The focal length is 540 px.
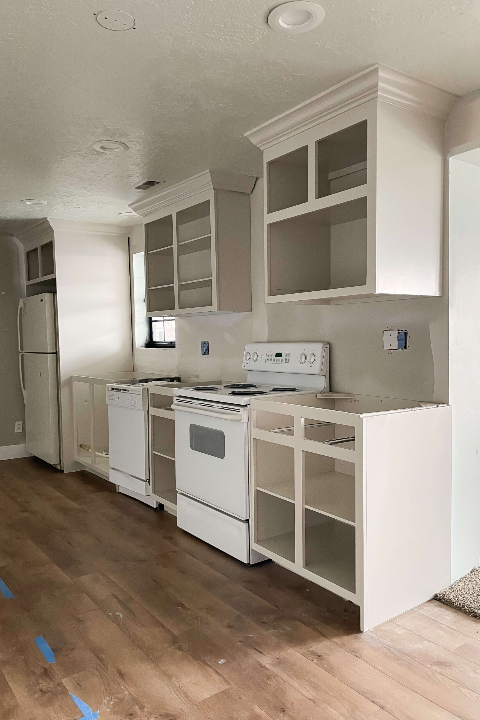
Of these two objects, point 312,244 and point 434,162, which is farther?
point 312,244

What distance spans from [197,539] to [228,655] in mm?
1258

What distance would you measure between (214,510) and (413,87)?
93.3 inches

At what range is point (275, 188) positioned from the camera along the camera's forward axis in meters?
2.86

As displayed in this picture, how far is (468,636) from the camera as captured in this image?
223 cm

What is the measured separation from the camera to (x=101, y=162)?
10.8ft

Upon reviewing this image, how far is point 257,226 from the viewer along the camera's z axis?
372cm

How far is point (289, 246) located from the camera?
2979 millimetres

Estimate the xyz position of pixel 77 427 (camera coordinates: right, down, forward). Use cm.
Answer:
(-154, 63, 511)

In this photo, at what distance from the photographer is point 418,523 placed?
2436 millimetres

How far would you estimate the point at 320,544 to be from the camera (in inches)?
111

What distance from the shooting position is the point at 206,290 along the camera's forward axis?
414 cm

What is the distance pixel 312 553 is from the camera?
8.86 feet

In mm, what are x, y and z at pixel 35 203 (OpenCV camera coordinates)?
(-1631, -1245, 4293)

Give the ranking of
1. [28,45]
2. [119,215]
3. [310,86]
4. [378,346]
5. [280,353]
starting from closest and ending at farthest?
[28,45], [310,86], [378,346], [280,353], [119,215]

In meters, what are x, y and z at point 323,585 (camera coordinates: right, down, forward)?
(0.37, 1.02, 2.43)

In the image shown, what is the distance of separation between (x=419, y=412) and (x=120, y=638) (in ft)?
5.29

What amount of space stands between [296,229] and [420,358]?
0.98m

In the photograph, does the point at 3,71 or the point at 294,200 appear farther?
the point at 294,200

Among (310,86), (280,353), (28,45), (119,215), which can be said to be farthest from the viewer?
(119,215)

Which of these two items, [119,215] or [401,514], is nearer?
[401,514]

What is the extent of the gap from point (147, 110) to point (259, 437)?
169cm

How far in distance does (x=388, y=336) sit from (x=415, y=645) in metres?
1.42
